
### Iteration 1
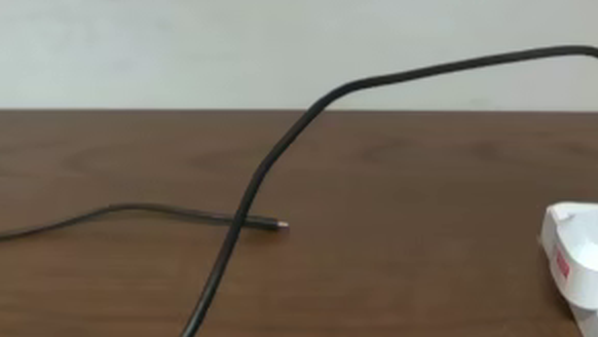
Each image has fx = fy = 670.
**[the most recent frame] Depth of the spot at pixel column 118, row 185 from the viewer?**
approx. 498 mm

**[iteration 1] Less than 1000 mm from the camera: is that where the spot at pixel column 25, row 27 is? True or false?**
true


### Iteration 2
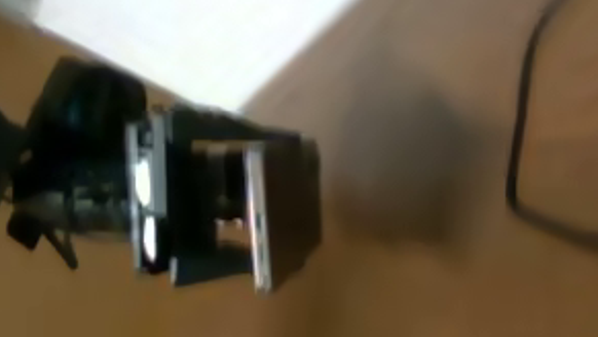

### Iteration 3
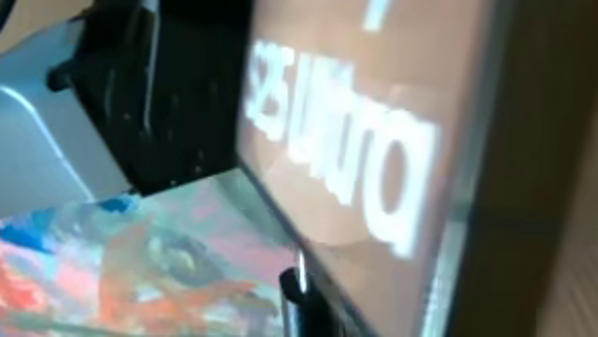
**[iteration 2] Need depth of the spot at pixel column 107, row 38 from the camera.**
approx. 1036 mm

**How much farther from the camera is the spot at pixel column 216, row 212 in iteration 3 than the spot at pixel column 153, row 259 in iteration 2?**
614 mm

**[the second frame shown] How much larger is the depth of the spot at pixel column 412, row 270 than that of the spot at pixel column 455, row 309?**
approx. 57 mm

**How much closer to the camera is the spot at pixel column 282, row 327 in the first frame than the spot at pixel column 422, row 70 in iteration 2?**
190 mm

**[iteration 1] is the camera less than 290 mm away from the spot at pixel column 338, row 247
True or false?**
false

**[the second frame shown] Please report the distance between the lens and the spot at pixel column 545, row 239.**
approx. 329 mm

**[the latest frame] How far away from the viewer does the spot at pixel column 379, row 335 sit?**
approx. 53 mm

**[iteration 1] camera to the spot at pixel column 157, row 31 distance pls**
approx. 596 mm

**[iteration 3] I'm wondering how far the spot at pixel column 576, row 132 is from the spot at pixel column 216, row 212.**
approx. 991 mm

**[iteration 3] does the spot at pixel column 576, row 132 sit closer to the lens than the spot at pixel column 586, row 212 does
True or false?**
true

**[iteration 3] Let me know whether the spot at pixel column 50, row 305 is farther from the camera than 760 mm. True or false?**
true

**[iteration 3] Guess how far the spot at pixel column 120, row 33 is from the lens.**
approx. 237 mm

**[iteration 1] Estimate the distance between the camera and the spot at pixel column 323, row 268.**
approx. 400 mm

